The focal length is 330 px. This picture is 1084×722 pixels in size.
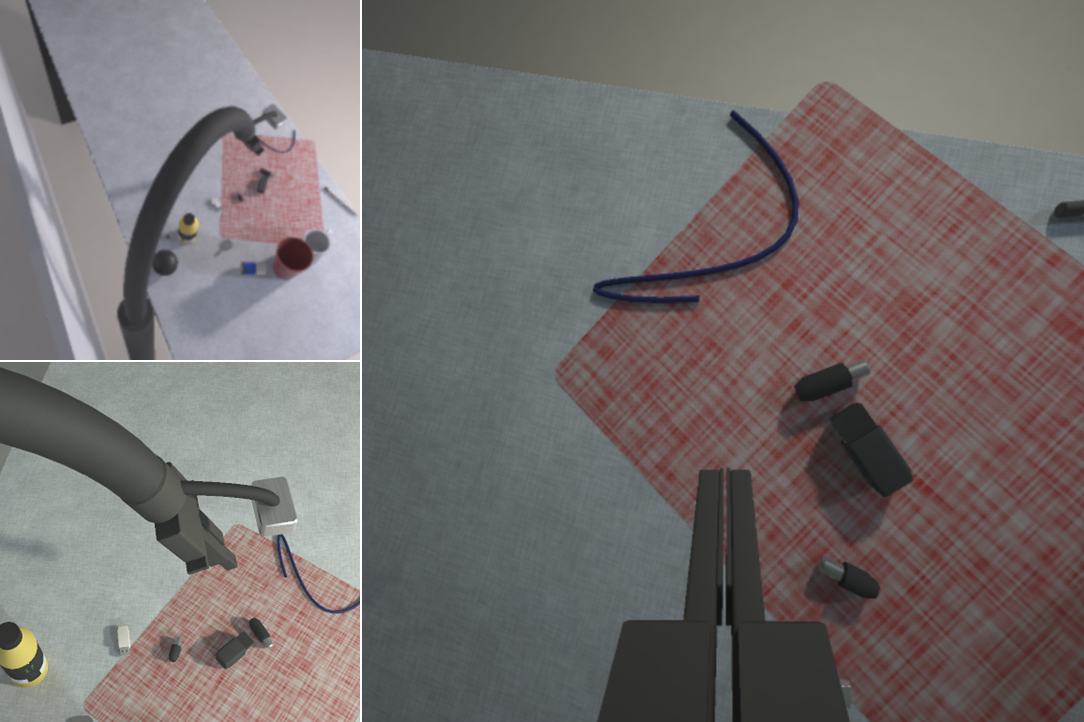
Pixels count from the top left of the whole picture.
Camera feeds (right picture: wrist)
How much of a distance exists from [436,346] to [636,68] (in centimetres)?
141.9

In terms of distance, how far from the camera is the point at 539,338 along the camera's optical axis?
0.793 feet

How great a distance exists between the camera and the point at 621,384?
0.755 feet

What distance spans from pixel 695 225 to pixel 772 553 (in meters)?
0.23

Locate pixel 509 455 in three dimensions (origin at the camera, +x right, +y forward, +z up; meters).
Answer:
(-0.155, 0.237, -0.069)

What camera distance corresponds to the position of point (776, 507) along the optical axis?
0.21 metres

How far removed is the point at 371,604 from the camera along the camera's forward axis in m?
0.24

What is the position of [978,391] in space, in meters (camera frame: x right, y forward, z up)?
(0.157, 0.199, -0.019)

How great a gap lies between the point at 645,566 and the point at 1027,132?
4.956 ft

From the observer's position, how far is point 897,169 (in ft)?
0.71

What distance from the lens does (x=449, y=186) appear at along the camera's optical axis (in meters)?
0.26

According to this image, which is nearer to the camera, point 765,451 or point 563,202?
point 765,451

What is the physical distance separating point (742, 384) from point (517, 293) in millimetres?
184

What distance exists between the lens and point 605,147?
24.8cm

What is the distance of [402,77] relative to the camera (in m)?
0.28

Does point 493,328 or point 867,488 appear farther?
point 493,328

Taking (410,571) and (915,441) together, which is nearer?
(915,441)
